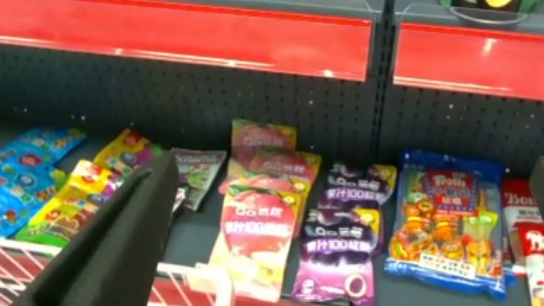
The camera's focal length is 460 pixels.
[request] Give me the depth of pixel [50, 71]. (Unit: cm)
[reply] 79 centimetres
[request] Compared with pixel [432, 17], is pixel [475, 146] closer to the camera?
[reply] no
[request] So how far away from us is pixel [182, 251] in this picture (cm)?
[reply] 66 centimetres
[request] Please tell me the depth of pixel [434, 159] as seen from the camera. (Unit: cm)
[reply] 70 centimetres
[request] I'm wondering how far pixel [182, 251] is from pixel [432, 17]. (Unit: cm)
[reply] 50 centimetres
